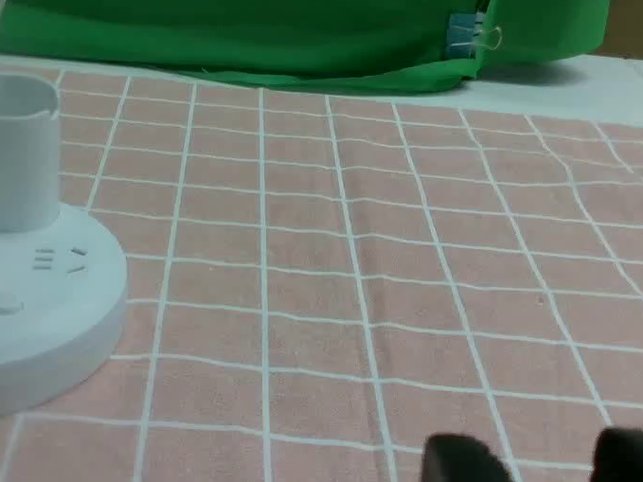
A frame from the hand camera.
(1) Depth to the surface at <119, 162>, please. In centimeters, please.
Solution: roughly 48.5 centimeters
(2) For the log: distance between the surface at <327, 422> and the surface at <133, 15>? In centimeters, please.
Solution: roughly 37.5 centimeters
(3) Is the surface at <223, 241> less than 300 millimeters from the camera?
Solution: nope
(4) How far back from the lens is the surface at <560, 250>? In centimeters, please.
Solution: roughly 48.1 centimeters
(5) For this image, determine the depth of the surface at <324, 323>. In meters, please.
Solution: roughly 0.392 meters
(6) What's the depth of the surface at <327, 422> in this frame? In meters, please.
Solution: roughly 0.339 meters
